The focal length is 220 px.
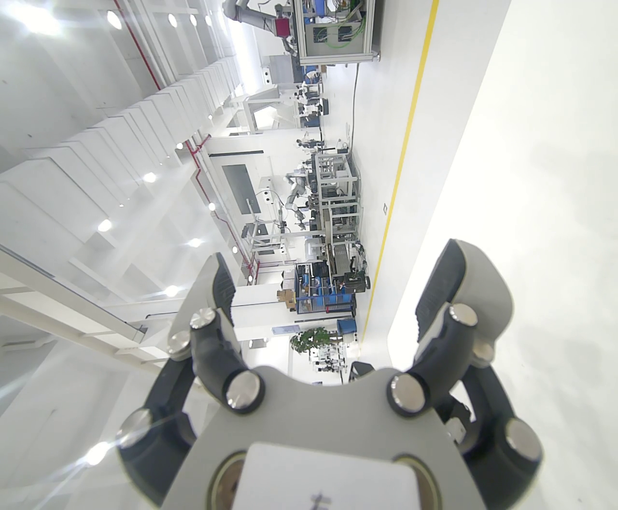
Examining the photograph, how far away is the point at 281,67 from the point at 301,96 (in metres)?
0.839

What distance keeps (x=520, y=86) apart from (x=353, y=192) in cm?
417.7

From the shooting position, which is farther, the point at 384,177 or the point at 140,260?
the point at 140,260

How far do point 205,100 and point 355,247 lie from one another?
4.118 meters

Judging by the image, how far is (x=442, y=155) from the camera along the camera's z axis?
5.012 feet

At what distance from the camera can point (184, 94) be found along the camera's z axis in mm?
3648

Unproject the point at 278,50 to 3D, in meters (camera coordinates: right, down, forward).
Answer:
(-1.153, -4.391, 5.025)

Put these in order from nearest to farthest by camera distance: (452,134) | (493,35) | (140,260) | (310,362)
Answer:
(493,35), (452,134), (140,260), (310,362)

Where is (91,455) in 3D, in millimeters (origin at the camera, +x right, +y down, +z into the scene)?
(-3575, 3293, 3200)

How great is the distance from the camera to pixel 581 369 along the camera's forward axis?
0.617 feet

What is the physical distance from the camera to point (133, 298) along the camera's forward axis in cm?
395.7

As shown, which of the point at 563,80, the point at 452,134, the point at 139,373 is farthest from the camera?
the point at 139,373

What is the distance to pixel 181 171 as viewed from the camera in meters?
4.437

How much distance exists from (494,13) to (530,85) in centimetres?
135.9

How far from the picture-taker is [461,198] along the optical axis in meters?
0.332

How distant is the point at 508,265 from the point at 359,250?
419.4cm

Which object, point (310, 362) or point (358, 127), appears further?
point (310, 362)

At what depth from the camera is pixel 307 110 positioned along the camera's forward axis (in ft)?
18.982

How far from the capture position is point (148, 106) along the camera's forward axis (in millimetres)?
3018

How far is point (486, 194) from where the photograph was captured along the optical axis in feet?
0.918

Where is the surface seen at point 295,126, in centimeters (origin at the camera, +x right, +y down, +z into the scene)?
(-89.5, -308.3, 591.5)

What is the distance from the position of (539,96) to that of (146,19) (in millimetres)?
5059

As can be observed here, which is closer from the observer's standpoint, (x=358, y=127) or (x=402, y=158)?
(x=402, y=158)
